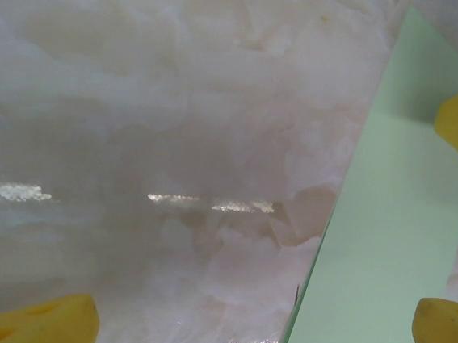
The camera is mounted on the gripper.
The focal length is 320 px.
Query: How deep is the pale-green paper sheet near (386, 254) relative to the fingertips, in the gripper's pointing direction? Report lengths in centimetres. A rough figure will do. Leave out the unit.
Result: 7
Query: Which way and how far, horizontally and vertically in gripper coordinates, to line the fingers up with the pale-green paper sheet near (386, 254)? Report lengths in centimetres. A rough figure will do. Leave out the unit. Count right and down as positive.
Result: 7, 3
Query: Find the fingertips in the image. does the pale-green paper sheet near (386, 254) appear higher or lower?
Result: higher
